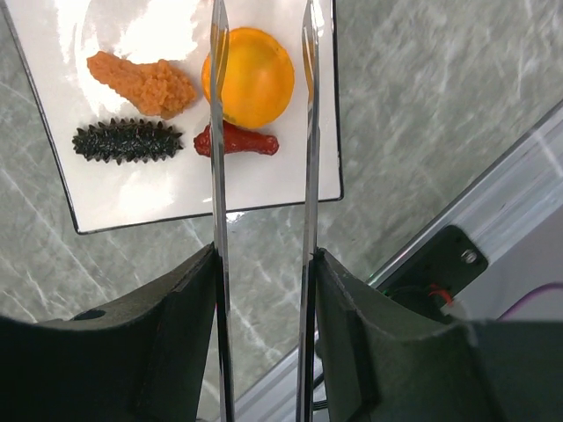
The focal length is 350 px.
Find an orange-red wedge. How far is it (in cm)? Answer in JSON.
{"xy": [145, 82], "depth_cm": 21.9}
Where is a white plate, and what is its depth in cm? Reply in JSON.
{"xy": [176, 189], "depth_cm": 27.5}
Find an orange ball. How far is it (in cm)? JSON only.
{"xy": [249, 76], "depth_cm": 23.1}
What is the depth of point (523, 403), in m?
0.03
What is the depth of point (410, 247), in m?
0.35
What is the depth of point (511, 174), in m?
0.33
